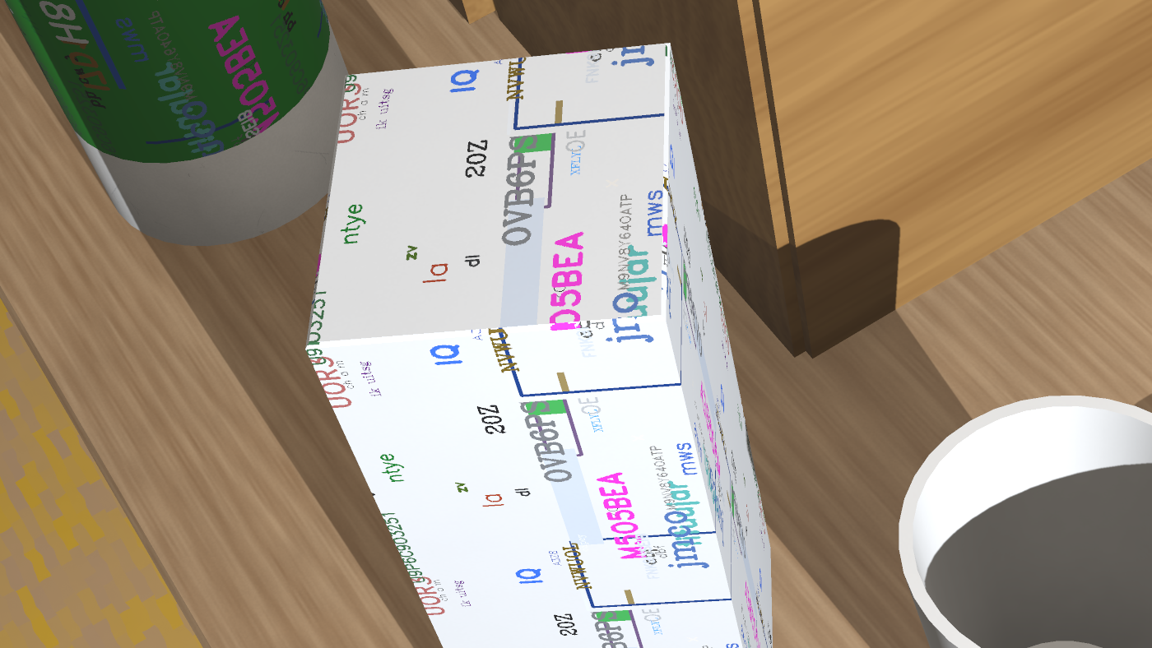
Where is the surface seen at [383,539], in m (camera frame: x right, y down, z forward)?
(-0.054, 0.061, 0.594)

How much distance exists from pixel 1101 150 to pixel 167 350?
0.941 ft

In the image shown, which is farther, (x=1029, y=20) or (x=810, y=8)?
(x=1029, y=20)

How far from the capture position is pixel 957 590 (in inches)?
19.64

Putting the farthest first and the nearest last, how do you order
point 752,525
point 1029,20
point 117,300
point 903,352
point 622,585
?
1. point 117,300
2. point 903,352
3. point 1029,20
4. point 752,525
5. point 622,585

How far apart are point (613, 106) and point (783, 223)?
0.525 feet

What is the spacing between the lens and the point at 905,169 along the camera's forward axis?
56.9cm

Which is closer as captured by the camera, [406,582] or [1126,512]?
[1126,512]

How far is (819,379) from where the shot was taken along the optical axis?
601 mm

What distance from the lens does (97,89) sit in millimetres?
622

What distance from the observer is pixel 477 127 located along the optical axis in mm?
414

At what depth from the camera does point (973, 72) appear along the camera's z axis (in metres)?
0.557

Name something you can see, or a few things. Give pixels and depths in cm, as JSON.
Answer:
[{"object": "box", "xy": [541, 354], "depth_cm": 38.7}]

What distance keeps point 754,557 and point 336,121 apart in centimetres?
23.0

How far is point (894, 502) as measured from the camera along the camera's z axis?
1.877 feet

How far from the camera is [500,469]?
41.8cm

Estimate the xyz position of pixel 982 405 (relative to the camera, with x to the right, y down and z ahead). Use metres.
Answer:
(0.113, 0.023, 0.586)

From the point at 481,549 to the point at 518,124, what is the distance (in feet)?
0.300
